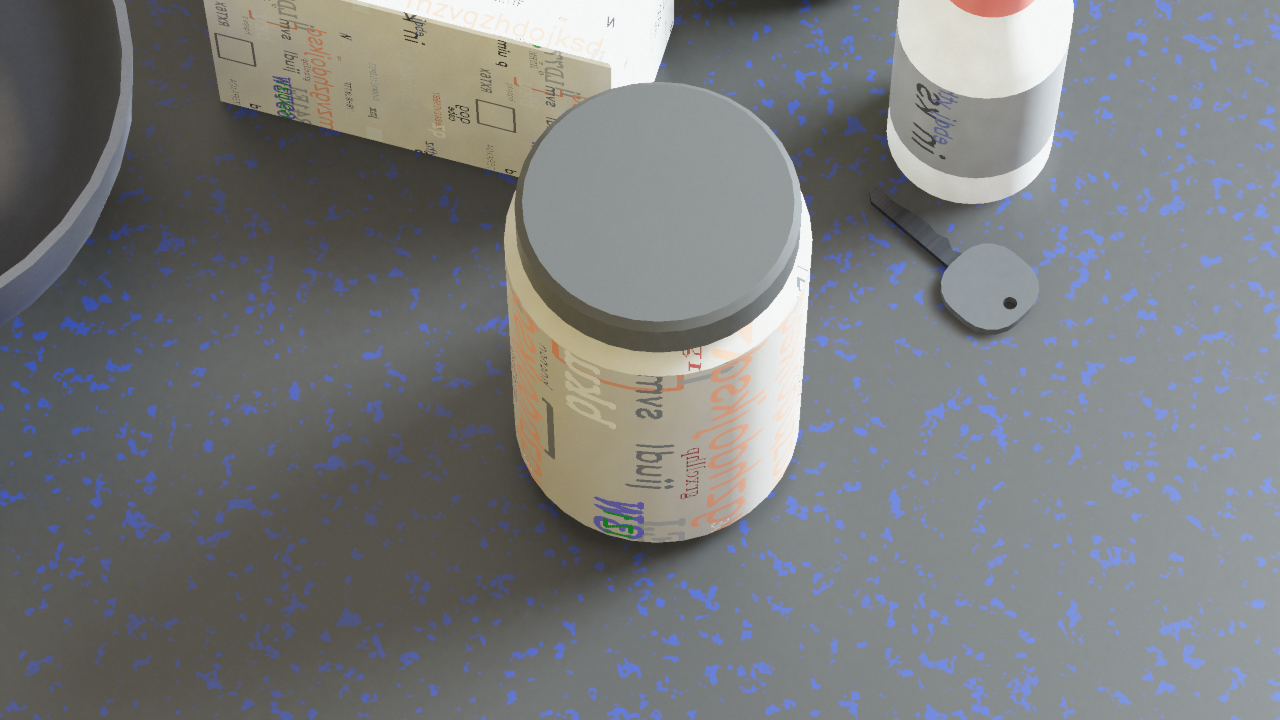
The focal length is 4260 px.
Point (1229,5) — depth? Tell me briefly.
4.1 ft or so.
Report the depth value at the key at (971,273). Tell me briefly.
Roughly 4.0 ft.
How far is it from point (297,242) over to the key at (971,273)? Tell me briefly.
Around 0.6 ft, point to point.
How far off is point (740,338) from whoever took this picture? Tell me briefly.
3.6 ft.
